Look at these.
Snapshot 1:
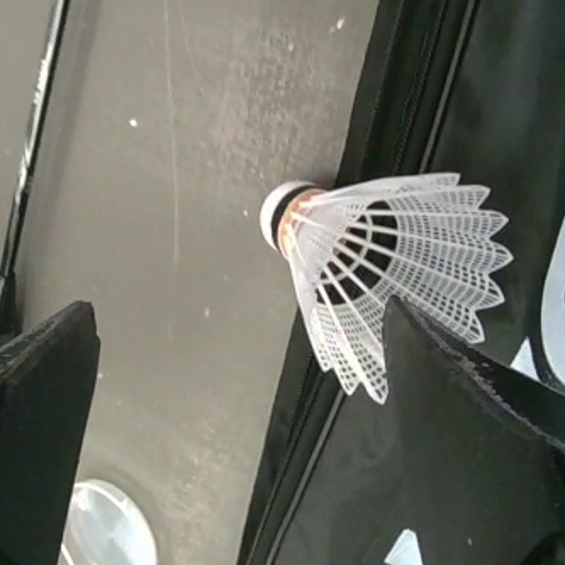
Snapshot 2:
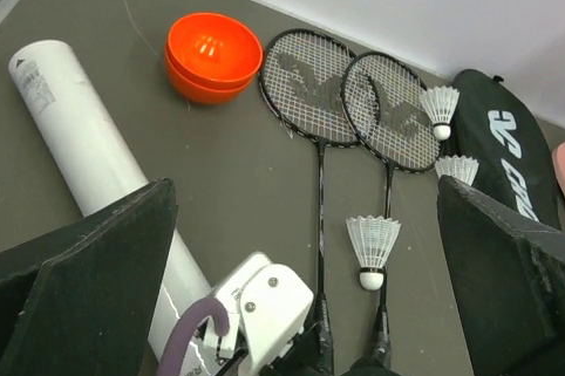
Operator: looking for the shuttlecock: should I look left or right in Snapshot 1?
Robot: Right.
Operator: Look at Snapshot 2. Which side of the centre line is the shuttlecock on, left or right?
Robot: Right.
